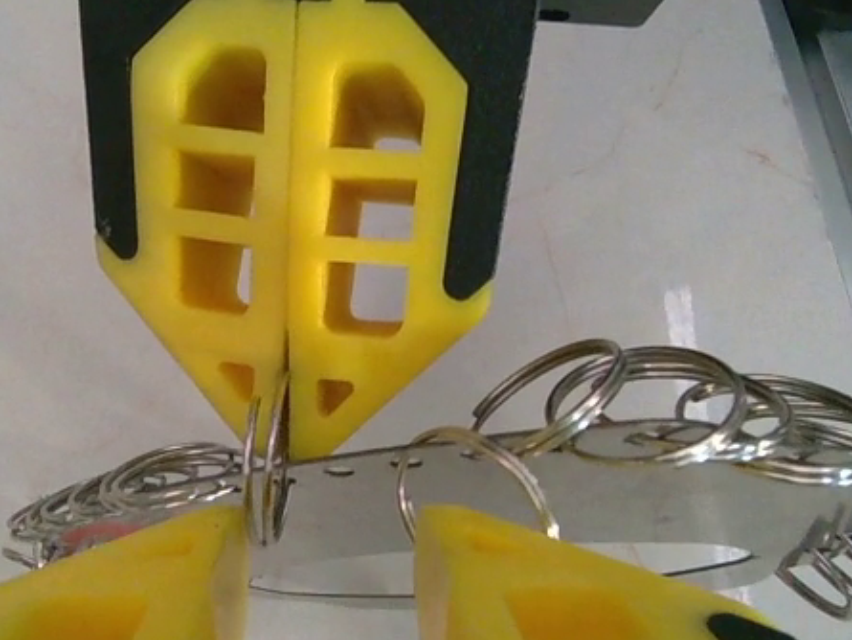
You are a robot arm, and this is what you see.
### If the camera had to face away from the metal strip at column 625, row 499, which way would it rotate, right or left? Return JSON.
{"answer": "left"}

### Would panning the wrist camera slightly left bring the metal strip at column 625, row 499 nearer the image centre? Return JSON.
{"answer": "no"}

